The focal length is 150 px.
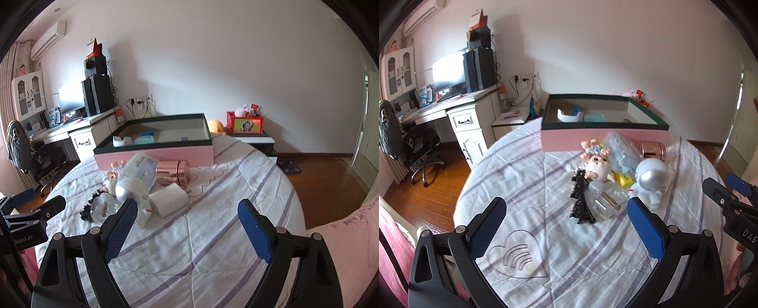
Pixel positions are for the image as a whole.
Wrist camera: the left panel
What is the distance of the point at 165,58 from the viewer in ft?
3.65

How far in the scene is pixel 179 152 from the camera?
0.946ft

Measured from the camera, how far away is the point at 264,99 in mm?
1240

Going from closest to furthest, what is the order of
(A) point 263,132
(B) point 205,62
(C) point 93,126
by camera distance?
(C) point 93,126
(B) point 205,62
(A) point 263,132

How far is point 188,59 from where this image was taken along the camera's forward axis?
3.657ft

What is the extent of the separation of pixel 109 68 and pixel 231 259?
5.661 feet

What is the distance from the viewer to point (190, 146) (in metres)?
0.28

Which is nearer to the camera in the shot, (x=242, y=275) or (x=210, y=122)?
(x=242, y=275)

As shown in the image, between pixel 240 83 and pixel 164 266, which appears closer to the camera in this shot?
pixel 164 266

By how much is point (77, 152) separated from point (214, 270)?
140.0cm

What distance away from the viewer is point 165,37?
39.44 inches

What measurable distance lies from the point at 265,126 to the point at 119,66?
1668 mm

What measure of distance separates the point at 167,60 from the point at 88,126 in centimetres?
92.5

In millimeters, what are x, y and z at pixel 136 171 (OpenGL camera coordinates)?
(-84, -15, -235)

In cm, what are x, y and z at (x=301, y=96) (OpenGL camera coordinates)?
(129.9, 74.2, -114.1)

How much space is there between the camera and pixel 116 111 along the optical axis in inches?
50.21

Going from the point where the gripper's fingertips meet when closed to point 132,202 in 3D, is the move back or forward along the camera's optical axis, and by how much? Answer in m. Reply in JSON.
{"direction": "back", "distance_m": 0.024}

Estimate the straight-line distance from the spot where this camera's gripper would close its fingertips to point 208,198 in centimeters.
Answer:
10.3

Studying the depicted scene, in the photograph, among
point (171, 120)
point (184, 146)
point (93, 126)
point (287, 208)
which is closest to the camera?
point (287, 208)

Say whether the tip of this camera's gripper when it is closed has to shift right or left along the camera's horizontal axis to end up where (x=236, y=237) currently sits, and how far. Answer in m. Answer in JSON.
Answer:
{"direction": "right", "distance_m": 0.061}

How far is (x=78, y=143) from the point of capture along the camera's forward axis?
1013 mm

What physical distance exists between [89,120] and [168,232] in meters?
1.11

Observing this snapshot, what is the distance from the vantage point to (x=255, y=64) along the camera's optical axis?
1.07 metres

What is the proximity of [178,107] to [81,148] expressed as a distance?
988 millimetres

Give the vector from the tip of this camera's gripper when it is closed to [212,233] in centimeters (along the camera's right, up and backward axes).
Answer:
(3.2, -5.4, -3.9)

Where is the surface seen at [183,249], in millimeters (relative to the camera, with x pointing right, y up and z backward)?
(-4, -105, -153)
